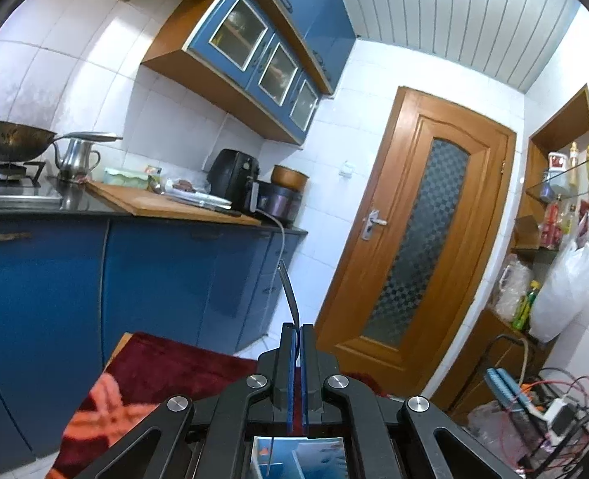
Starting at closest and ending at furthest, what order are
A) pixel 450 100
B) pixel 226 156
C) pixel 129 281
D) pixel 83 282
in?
1. pixel 83 282
2. pixel 129 281
3. pixel 226 156
4. pixel 450 100

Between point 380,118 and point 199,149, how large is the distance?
1.104m

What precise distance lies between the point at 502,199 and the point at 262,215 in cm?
143.1

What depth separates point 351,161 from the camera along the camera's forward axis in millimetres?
1519

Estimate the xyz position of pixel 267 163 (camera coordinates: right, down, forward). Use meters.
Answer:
(-0.193, -0.537, 1.734)

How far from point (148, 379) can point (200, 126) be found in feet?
4.024

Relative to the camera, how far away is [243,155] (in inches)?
45.71

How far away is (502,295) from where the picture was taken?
94.5 cm

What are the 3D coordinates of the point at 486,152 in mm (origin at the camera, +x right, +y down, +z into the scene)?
(1164, -567, 1177)

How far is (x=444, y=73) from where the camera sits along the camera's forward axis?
125.8cm

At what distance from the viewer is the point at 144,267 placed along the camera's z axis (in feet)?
2.019

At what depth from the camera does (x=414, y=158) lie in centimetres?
131.0

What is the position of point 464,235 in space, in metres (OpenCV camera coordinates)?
(0.983, -0.047, 1.242)

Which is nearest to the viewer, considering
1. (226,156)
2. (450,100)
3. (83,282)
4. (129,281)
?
(83,282)

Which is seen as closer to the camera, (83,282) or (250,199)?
(83,282)

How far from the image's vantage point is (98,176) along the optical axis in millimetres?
784

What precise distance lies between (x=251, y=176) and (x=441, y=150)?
1096 mm

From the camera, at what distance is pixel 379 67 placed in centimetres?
142.9

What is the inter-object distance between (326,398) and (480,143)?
1721mm

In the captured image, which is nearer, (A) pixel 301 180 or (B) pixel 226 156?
(B) pixel 226 156

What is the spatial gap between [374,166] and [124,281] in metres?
1.377

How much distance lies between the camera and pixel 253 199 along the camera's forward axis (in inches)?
46.88

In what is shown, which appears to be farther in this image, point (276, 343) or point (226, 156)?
point (276, 343)
